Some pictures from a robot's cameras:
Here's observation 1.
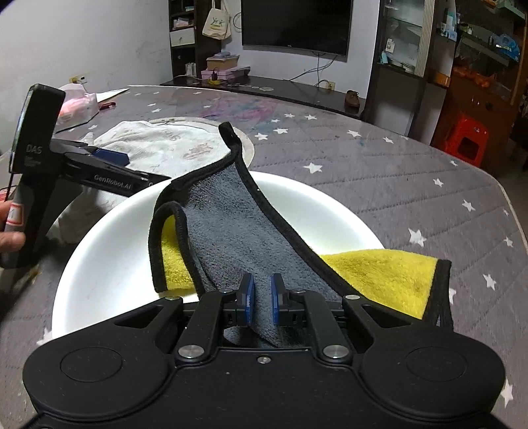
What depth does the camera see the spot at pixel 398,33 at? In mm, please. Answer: about 1209 mm
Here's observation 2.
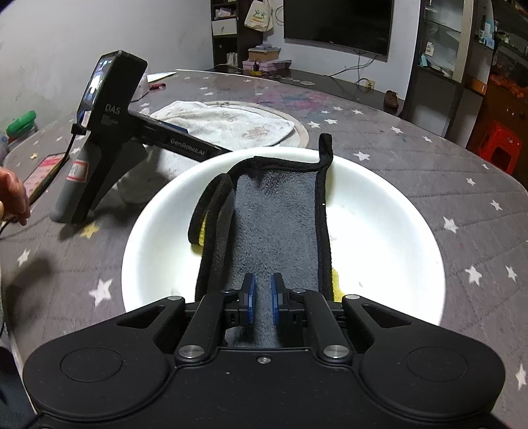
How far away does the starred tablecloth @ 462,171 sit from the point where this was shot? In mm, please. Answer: about 303 mm
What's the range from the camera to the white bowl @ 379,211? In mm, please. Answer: about 199 mm
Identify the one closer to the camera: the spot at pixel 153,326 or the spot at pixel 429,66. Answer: the spot at pixel 153,326
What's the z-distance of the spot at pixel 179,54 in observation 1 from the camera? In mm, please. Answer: about 2145 mm
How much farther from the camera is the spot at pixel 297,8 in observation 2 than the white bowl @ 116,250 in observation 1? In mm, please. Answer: 1484 mm
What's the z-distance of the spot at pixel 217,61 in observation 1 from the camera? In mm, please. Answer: about 2035 mm
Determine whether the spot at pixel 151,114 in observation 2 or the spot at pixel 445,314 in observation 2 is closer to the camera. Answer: the spot at pixel 445,314 in observation 2
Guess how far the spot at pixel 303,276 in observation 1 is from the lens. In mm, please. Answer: about 148 mm
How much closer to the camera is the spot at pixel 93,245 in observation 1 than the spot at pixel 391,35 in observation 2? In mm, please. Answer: 1262 mm
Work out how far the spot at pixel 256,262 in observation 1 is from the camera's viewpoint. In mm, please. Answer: about 155 mm
